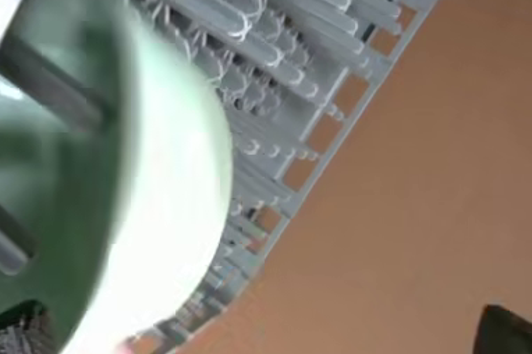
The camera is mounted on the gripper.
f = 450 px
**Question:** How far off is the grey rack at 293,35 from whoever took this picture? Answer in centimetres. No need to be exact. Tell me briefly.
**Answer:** Its depth is about 39 centimeters.

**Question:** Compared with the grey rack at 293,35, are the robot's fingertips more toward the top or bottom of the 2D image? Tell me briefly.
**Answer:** The robot's fingertips are closer to the bottom edge than the grey rack at 293,35.

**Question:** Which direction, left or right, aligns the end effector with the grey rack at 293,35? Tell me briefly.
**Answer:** It's right for the grey rack at 293,35.

